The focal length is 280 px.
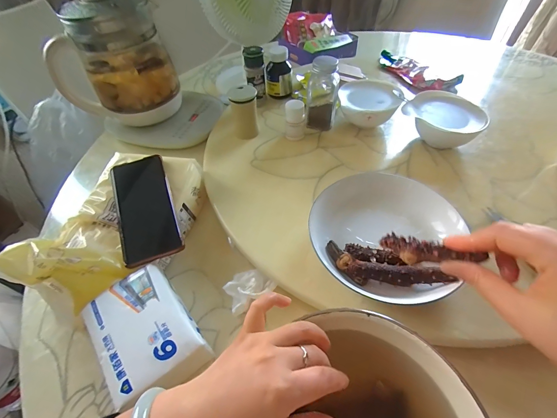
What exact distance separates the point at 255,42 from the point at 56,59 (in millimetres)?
361

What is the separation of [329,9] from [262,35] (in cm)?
102.0

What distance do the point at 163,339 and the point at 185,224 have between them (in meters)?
0.172

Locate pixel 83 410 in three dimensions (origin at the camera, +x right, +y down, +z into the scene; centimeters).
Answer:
(-20.6, 21.3, 29.8)

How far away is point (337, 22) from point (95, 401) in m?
1.571

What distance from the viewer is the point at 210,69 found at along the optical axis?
2.576ft

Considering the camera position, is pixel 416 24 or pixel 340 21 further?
pixel 340 21

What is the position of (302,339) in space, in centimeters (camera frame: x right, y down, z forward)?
(2.0, 10.9, 23.6)

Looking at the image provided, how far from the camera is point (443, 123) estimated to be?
44.1cm

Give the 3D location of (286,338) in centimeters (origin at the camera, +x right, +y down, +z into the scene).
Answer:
(0.6, 10.6, 23.0)

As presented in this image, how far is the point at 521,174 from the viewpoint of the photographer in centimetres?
43.2

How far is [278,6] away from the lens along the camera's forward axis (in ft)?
1.911

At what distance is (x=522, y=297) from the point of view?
18.9cm

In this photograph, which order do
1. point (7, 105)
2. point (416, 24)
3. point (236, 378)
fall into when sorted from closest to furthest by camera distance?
point (236, 378) < point (7, 105) < point (416, 24)

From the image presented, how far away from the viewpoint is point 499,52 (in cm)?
125.5

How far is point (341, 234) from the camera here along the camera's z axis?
361mm

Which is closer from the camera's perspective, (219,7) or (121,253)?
(121,253)

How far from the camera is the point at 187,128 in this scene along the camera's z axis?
0.575 m

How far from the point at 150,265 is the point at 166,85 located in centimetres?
37.6

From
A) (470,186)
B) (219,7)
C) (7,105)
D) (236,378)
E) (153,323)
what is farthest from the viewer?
(7,105)

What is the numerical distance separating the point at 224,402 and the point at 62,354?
0.841 feet

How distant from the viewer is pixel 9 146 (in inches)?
24.92

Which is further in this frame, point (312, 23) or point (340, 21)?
point (340, 21)
